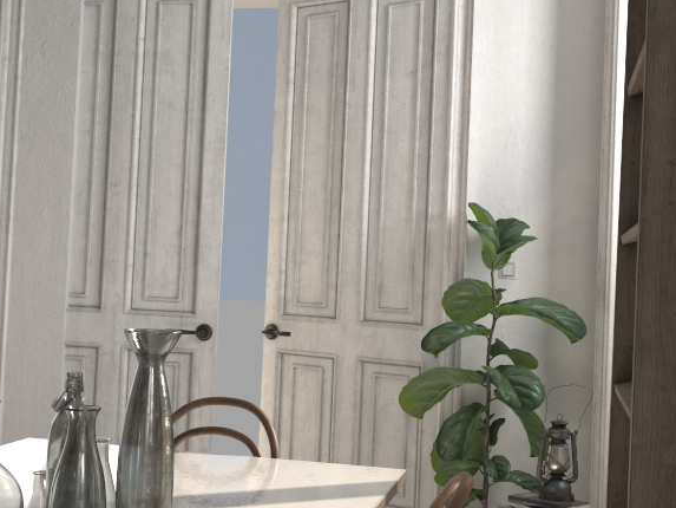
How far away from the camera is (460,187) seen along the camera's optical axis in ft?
15.7

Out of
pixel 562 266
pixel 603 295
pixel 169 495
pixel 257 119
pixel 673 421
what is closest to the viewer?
pixel 673 421

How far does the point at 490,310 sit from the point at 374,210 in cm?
96

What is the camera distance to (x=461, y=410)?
14.1ft

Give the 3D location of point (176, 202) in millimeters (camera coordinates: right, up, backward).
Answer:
(-792, 252, -5109)

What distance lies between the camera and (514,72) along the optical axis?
475cm

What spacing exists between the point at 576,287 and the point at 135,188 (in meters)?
2.17

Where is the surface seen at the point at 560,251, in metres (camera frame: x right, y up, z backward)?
(0.99, 0.01, -4.69)

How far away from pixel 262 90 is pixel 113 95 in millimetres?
41374

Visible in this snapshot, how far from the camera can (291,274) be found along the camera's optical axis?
5.32 metres

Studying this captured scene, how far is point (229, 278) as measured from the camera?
47.4 meters

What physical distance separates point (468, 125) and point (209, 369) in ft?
5.52

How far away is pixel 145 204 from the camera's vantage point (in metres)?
5.14

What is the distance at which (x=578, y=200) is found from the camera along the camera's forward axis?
4.68m

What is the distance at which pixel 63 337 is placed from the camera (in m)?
5.16

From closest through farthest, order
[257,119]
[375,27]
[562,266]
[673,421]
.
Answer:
[673,421], [562,266], [375,27], [257,119]

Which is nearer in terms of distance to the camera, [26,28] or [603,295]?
[603,295]

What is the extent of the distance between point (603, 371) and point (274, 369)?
175 cm

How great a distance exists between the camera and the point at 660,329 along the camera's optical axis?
1341 mm

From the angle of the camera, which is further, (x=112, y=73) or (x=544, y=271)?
(x=112, y=73)

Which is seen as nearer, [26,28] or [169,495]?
[169,495]

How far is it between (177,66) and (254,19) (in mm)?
41032

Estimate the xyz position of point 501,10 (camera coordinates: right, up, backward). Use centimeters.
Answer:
(75, 111, -477)
